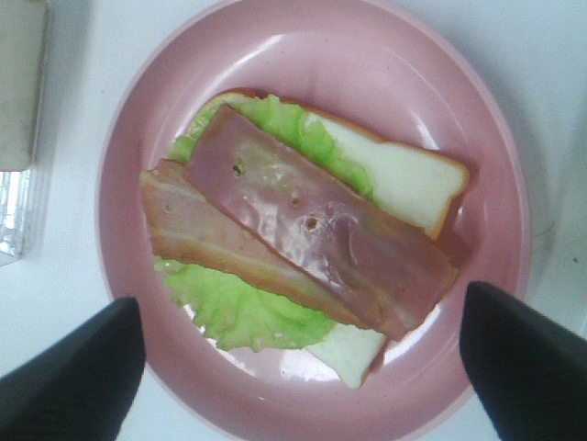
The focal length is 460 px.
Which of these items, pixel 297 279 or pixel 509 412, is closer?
pixel 509 412

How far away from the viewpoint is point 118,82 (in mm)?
277

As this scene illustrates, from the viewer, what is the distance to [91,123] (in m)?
0.29

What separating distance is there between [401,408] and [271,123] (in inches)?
5.47

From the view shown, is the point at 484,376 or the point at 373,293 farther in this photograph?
the point at 373,293

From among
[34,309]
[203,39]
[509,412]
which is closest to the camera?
[509,412]

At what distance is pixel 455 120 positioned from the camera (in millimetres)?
187

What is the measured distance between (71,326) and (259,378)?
0.483 feet

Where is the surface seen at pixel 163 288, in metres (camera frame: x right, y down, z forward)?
(-0.069, 0.045, 0.244)

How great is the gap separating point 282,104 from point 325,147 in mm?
29

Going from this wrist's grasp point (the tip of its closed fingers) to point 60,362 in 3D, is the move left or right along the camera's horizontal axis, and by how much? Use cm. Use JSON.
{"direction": "left", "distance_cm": 4.3}

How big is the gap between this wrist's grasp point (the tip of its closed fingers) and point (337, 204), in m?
0.08

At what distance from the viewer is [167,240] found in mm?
229

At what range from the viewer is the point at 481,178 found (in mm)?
183

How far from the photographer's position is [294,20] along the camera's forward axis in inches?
8.24

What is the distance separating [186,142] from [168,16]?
0.09m

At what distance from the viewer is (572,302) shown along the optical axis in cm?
18.8

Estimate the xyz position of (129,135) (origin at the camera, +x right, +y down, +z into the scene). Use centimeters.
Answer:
(-8.7, -3.6, 24.3)

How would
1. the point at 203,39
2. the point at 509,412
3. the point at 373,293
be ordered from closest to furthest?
the point at 509,412 < the point at 373,293 < the point at 203,39

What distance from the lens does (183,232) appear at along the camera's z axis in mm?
225

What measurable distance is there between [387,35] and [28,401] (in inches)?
6.94

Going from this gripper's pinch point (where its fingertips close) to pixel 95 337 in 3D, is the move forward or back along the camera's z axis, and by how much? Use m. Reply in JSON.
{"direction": "back", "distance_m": 0.025}

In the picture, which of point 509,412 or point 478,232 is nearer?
point 509,412

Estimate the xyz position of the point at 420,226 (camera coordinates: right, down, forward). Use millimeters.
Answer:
(52, 9, 188)

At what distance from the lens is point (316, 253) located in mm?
195

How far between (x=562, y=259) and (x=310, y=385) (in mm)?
125

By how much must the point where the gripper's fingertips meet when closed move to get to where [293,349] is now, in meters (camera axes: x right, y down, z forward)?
(0.000, 0.039, 0.103)
